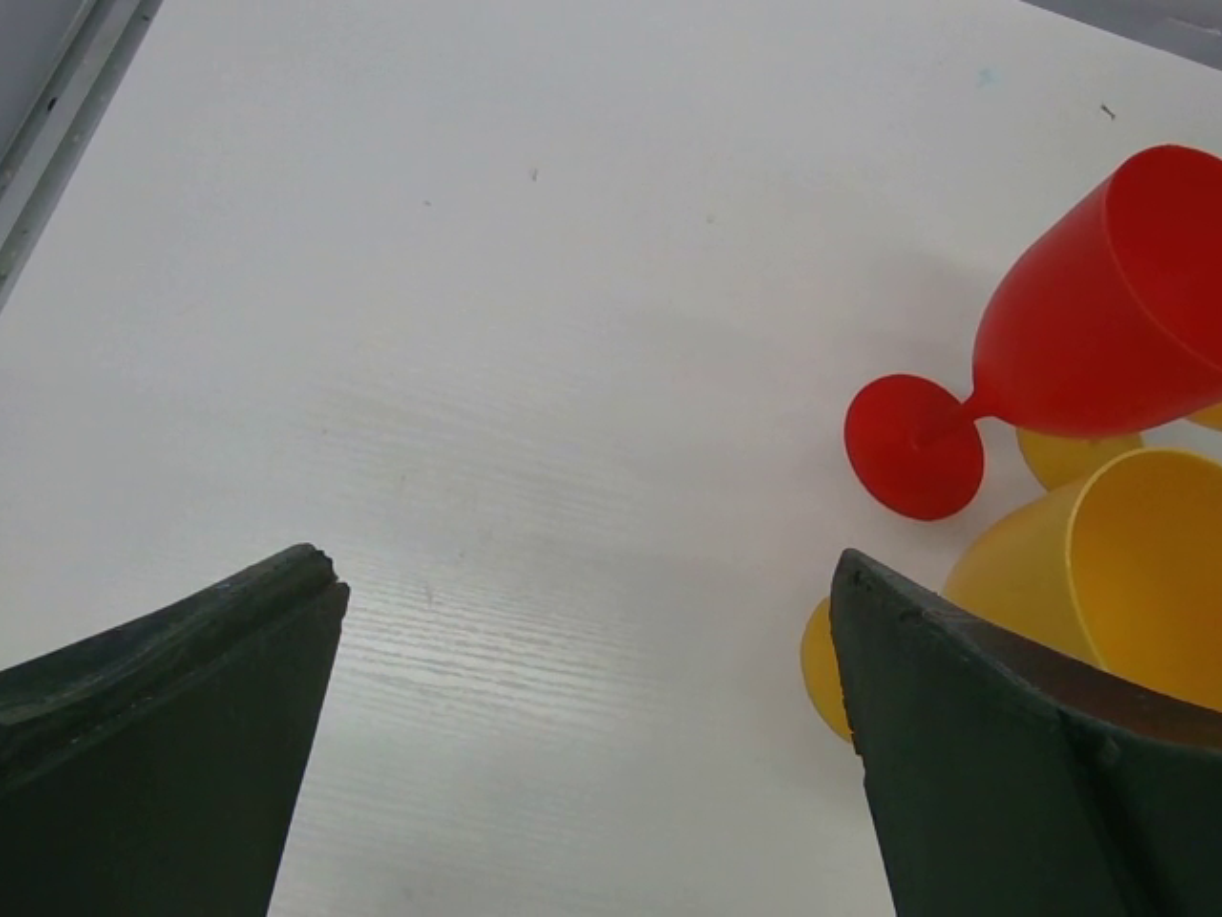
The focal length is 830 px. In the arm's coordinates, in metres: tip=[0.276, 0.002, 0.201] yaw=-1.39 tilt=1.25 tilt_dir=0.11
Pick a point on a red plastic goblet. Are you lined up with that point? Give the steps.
Red plastic goblet: at (1182, 228)
Spot straight below the gripper: (499, 678)
Error right in the image ~ 0.217 m
Error up in the image ~ 0.141 m
Image right, in the arm's axes = (cos(yaw), sin(yaw)) = (cos(-1.39), sin(-1.39)) = (0.180, -0.984)
Image up, in the arm's axes = (-sin(yaw), cos(yaw)) = (0.984, 0.180)
Move = error right * image right + error up * image up = 0.217 * (0.180, -0.984) + 0.141 * (0.984, 0.180) = (0.178, -0.188) m
Goal = tip + move = (0.276, 0.002) + (0.178, -0.188) = (0.454, -0.186) m
Length of the move = sqrt(0.178**2 + (-0.188)**2) = 0.259 m
Lined up (within 0.02 m)? 0.259 >= 0.02, so no
